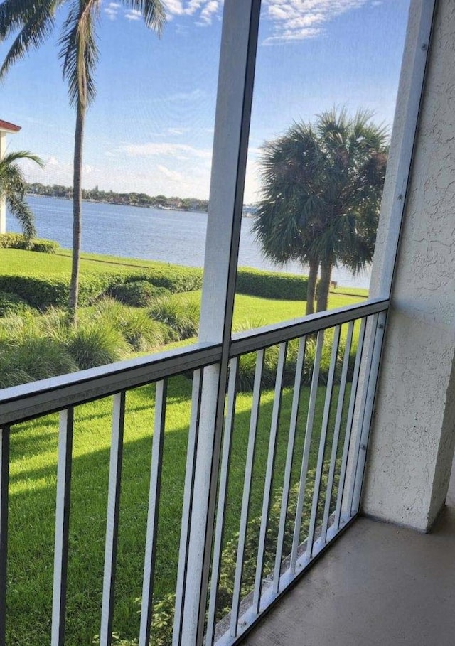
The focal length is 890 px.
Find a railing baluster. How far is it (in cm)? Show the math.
Position in the image: (247, 492)
Edges: (232, 635), (260, 350)
Apparent span = sqrt((260 - 232)**2 + (635 - 350)**2) = 286 px
Physical span ~ 90.0 cm
Depth = focal length * physical span / apparent span = 890 * 90.0 / 286 = 280.1 cm
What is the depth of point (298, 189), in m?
2.783
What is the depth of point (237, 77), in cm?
228.2
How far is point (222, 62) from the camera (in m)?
2.275
